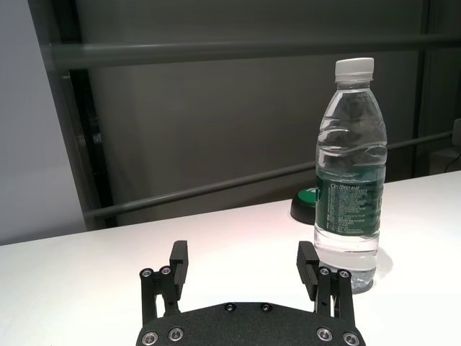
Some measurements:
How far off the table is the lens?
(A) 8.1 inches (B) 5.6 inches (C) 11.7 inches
(A)
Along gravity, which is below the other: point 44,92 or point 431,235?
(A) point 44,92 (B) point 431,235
(B)
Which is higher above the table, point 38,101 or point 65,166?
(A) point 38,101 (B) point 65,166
(A)
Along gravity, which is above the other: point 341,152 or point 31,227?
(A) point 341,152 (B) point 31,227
(A)
